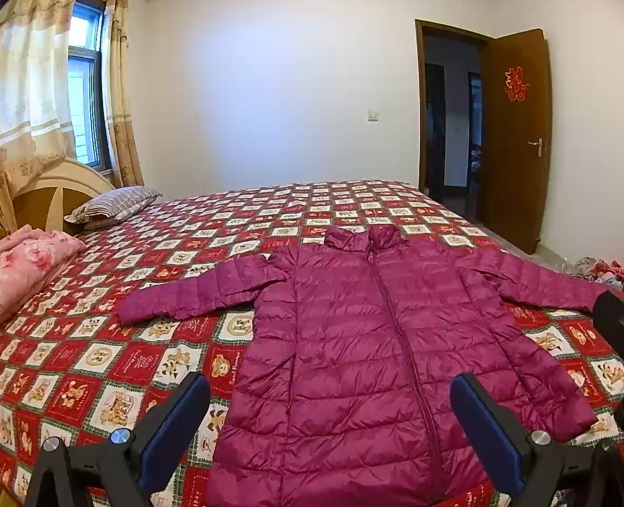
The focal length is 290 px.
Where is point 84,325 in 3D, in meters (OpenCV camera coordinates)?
(-0.486, 0.131, 0.462)

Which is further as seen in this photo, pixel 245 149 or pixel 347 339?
pixel 245 149

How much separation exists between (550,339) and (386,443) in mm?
311

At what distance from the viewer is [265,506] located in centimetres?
19.0

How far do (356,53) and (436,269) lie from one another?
7.767 feet

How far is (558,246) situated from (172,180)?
3.37 meters

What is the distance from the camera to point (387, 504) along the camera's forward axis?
187 mm

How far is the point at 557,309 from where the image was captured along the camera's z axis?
0.38 metres

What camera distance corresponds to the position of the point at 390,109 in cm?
229.3

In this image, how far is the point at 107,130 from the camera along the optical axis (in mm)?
1594

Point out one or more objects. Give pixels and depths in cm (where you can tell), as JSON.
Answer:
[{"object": "folded pink blanket", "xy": [16, 272]}, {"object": "striped pillow", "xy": [110, 204], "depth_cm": 130.6}, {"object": "bed", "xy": [148, 381], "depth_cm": 33.4}, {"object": "magenta quilted puffer jacket", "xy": [364, 362], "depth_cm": 34.2}]

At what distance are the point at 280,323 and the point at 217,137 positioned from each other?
2.31 m

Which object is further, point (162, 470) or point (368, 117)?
point (368, 117)

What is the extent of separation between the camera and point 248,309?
0.49 meters

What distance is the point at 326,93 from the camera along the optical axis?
7.285 ft

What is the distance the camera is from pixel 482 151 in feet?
8.47

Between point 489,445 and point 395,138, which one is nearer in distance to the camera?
point 489,445

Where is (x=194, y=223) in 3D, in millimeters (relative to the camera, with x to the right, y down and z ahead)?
(-462, -126, 1077)
